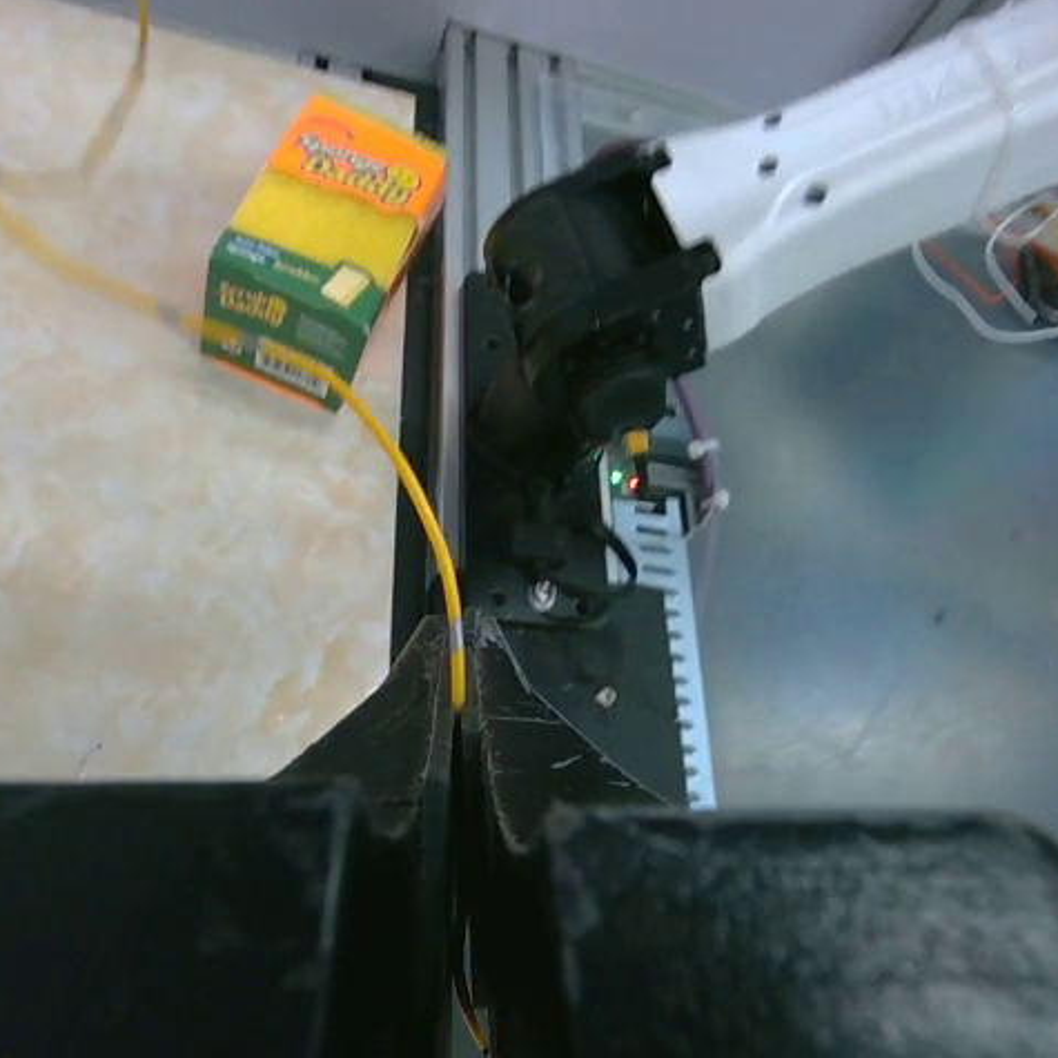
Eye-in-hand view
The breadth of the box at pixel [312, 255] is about 2.8 inches.
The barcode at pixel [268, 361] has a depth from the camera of 15.5 inches.
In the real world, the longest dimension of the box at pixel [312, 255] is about 5.3 inches.
